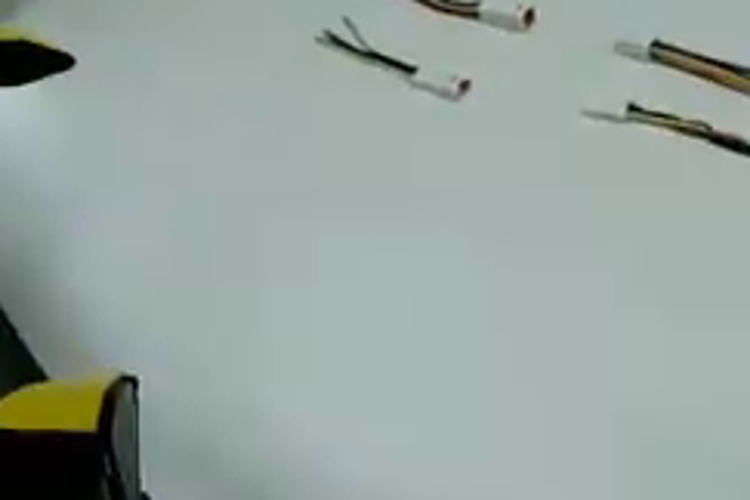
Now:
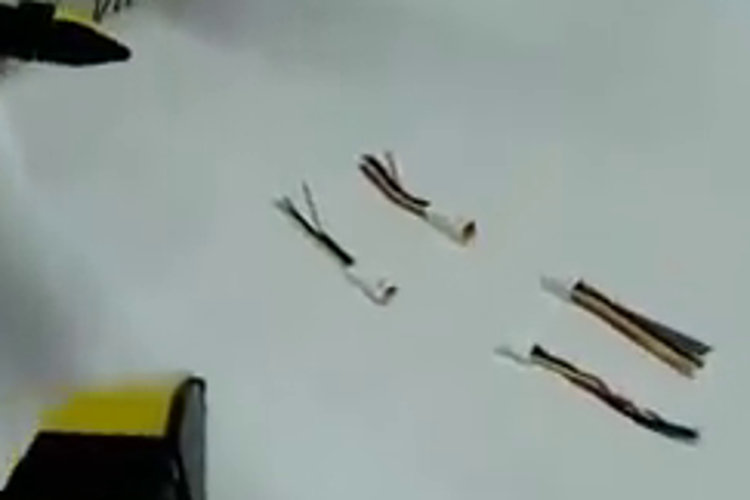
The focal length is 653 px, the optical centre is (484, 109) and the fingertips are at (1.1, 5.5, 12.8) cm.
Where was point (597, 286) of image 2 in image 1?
[673, 43]
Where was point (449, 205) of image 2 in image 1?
[503, 0]
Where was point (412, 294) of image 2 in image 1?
[484, 84]
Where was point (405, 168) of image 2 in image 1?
out of view
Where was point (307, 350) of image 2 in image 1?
[389, 155]
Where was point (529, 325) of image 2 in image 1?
[614, 87]
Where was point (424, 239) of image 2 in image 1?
[484, 35]
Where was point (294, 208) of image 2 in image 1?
[338, 38]
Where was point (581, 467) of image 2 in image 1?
[707, 204]
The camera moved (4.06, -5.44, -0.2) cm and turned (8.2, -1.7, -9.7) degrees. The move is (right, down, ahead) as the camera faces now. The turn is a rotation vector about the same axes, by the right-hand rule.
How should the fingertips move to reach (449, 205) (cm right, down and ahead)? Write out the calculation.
Same point in image 1: (503, 0)
Lens distortion: small
With the camera's turn undone = (503, 0) rotated by (-8.2, 1.7, 9.7) degrees = (532, 100)
Shift in y = 100 − 205 = -105 px
Pixels from centre = 100 − 109 = -9 px
Depth = (focal length × move down − pixels from centre × move ahead) ÷ shift = (653 × (-5.44) − (-9) × (-0.2)) ÷ (-105) = (-3552.32 − 1.8) ÷ (-105) = -3554.12 ÷ (-105) = 33.8 cm
Right of the camera = (x − centre x) × depth ÷ focal length = (449 − 484) × 33.8 ÷ 653 = -1.8 cm
Down from the camera = (y − centre y) × depth ÷ focal length = (205 − 109) × 33.8 ÷ 653 = 5.0 cm
From the fingertips = (right, down, depth) − fingertips = (-1.8, 5.0, 33.8) − (1.1, 5.5, 12.8) = (-2.9, -0.5, 21.0) cm
If I closed now, would that point be between the fingertips? no
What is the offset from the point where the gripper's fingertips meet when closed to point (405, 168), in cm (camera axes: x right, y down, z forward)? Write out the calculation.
Same point in image 1: out of view, so can't triangulate
Depth ≈ 36.6 cm
Right of the camera = (x − centre x) × depth ÷ focal length = (405 − 484) × 36.6 ÷ 653 = -4.4 cm
Down from the camera = (y − centre y) × depth ÷ focal length = (168 − 109) × 36.6 ÷ 653 = 3.3 cm
From the fingertips = (right, down, depth) − fingertips = (-4.4, 3.3, 36.6) − (1.1, 5.5, 12.8) = (-5.5, -2.2, 23.8) cm
If I closed now, would that point be between the fingertips? no
